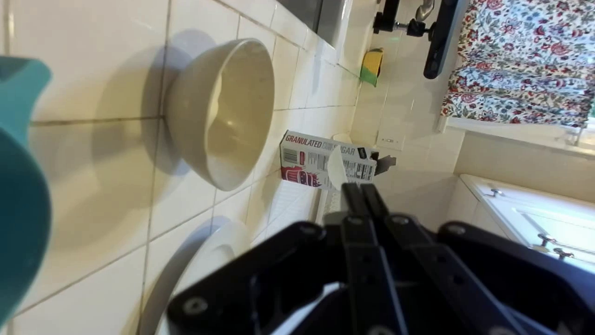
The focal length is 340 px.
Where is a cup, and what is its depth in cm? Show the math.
Position in the image: (23, 204)
Endpoints: (26, 58), (26, 294)
Size in pixels = 294 - 58 = 236 px
Real size ~ 8.6 cm
Distance from the camera = focal length * real size / size in pixels = 340 * 8.6 / 236 = 12.4 cm
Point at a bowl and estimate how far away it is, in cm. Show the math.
Position in the image: (193, 107)
Endpoints: (199, 175), (241, 39)
Size in pixels = sqrt((241 - 199)**2 + (175 - 39)**2) = 142 px
Real size ~ 10.4 cm
Distance from the camera = focal length * real size / size in pixels = 340 * 10.4 / 142 = 24.9 cm
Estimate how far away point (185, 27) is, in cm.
27.2
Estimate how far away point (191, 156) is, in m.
0.246
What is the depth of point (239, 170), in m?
0.317
